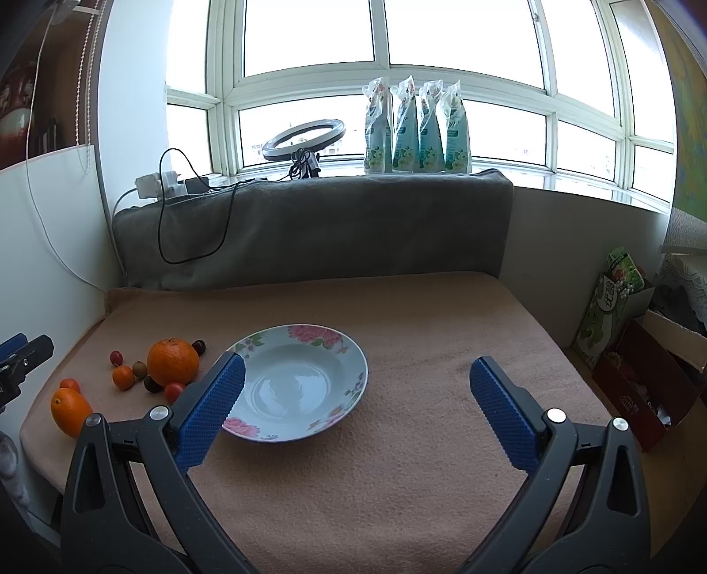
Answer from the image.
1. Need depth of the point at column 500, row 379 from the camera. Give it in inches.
3.2 inches, roughly.
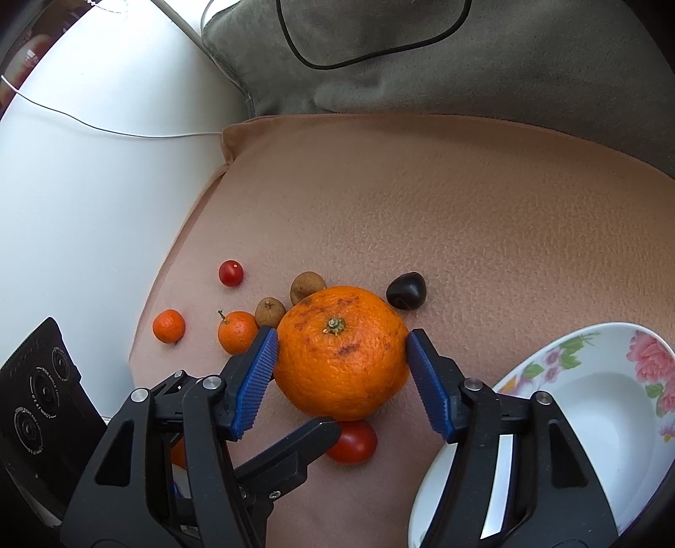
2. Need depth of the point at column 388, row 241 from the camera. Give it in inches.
7.3 inches, roughly.
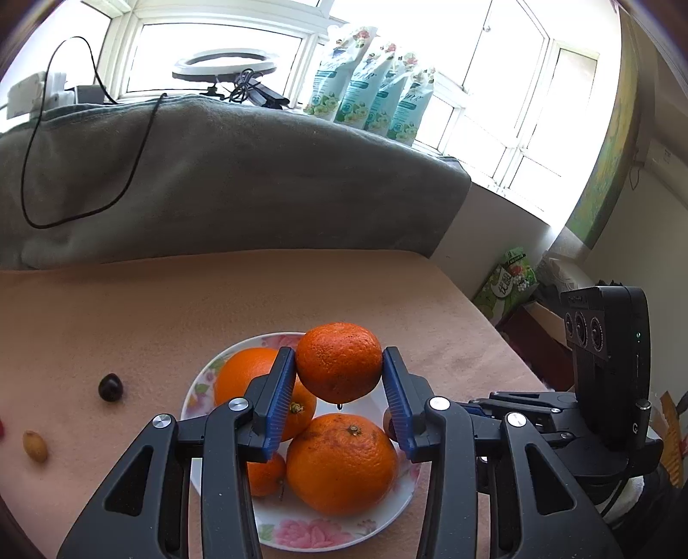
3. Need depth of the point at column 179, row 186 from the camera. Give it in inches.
8.5 inches, roughly.
